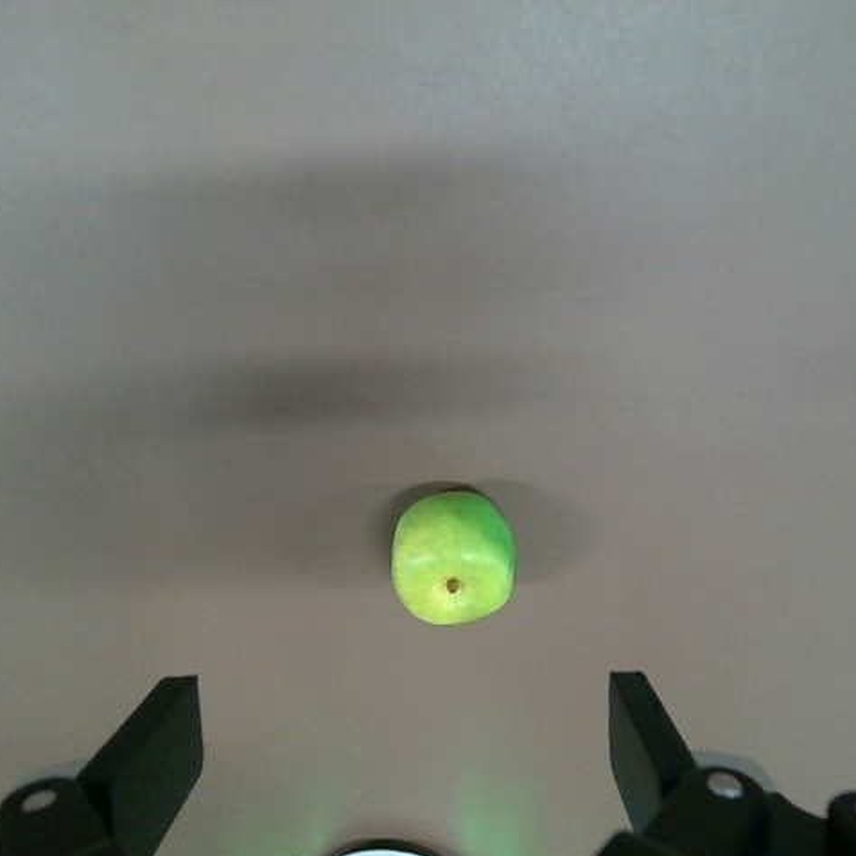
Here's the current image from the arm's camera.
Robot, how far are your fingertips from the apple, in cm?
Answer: 24.5 centimeters
